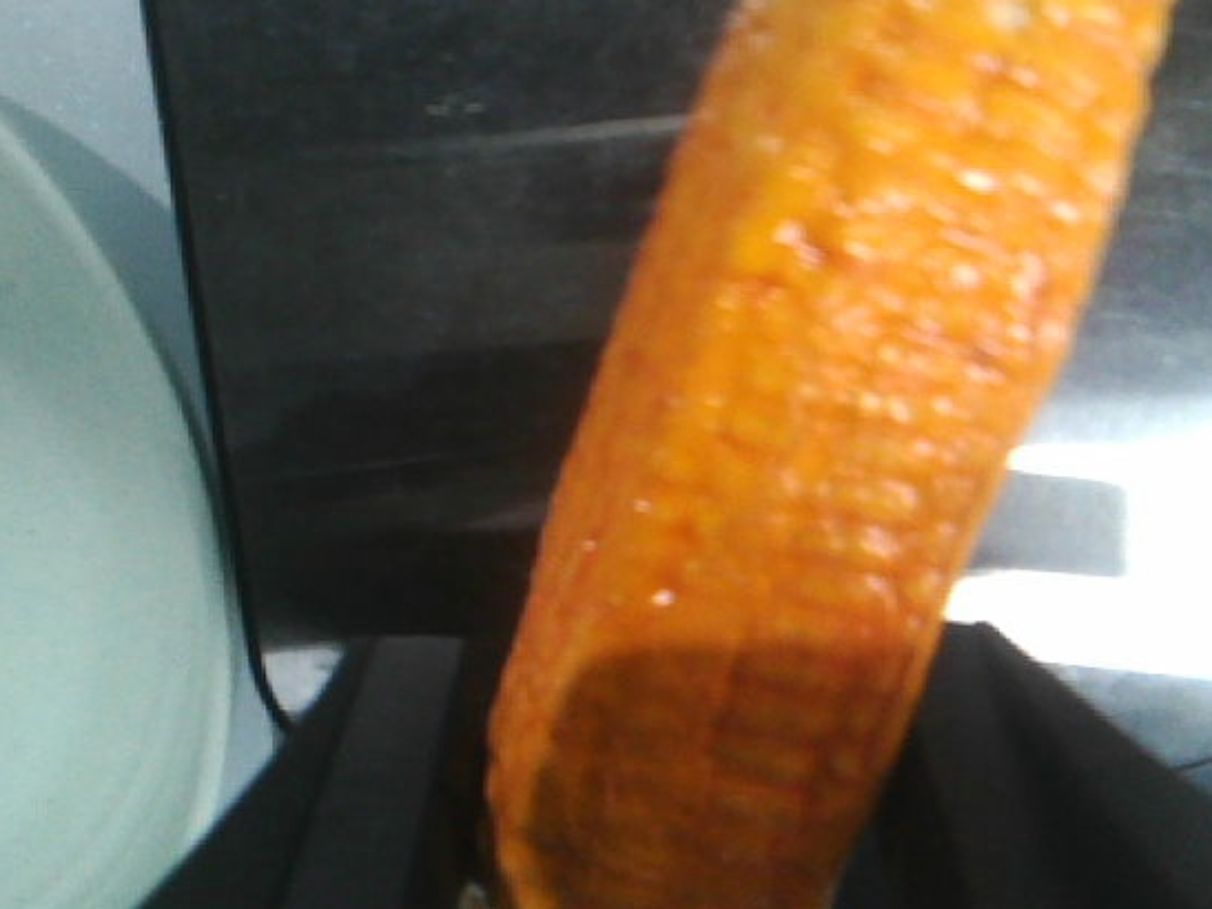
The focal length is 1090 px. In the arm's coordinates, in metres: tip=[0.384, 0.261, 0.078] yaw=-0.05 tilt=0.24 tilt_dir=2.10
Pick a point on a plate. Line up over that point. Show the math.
Plate: pixel (91, 659)
Where the gripper would land: (672, 717)
Offset right in the image ≈ -0.100 m
Offset up in the image ≈ -0.015 m (measured in the arm's xy plane; from this camera angle, the point appears above the landing spot)
Image right, in the arm's axes = (cos(yaw), sin(yaw)) = (cos(-0.05), sin(-0.05)) = (0.999, -0.050)
Image up, in the arm's axes = (-sin(yaw), cos(yaw)) = (0.050, 0.999)
Move = offset right * image right + offset up * image up = -0.100 * (0.999, -0.050) + (-0.015) * (0.050, 0.999) = (-0.101, -0.010) m
New position = tip + move = (0.384, 0.261) + (-0.101, -0.010) = (0.283, 0.251) m
Length of the move = sqrt((-0.101)^2 + (-0.010)^2) = 0.101 m
Lined up already (within 0.02 m)? 0.101 >= 0.02, so no
